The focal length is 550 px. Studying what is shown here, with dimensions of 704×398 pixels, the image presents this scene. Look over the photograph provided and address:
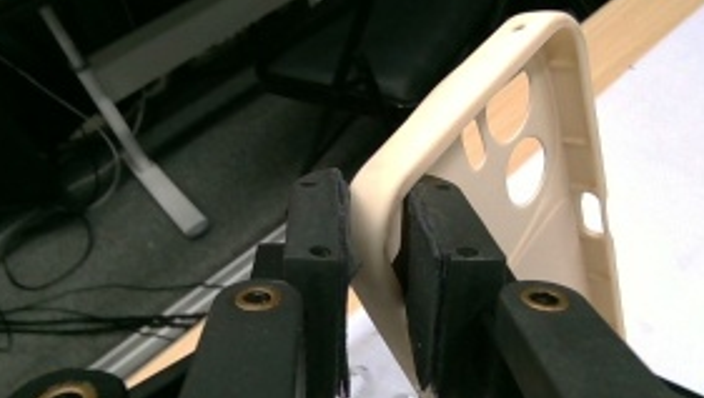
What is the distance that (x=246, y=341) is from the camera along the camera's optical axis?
2.63 inches

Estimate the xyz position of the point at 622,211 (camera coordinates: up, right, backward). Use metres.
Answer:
(-0.009, 0.190, -0.386)

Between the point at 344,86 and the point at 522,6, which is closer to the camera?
the point at 344,86

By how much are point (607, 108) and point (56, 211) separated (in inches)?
62.50

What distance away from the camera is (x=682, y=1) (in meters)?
0.585

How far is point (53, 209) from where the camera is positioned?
5.255 ft

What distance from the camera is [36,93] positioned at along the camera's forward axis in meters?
1.567

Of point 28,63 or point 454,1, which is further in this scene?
point 28,63

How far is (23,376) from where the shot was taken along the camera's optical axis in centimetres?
119.8

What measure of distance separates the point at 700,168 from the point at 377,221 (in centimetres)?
38.1

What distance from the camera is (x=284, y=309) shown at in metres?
0.074

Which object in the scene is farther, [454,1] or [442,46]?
[454,1]

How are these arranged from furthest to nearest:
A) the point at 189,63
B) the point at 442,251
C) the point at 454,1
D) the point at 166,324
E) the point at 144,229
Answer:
the point at 189,63 > the point at 144,229 > the point at 166,324 > the point at 454,1 > the point at 442,251

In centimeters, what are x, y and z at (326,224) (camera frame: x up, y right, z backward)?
(-0.4, -0.4, -9.5)

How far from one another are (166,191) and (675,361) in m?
1.402

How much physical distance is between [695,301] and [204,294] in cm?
109.4

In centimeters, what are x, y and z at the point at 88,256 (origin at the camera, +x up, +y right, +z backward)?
(-15.5, -70.7, -143.4)

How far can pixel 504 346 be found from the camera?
0.075 m

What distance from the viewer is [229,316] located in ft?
0.235

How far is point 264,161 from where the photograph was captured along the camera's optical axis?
156.4 cm

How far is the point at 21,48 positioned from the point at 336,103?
1.036m

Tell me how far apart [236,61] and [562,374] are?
6.786 feet

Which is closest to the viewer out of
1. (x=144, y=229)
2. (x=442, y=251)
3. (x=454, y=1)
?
(x=442, y=251)
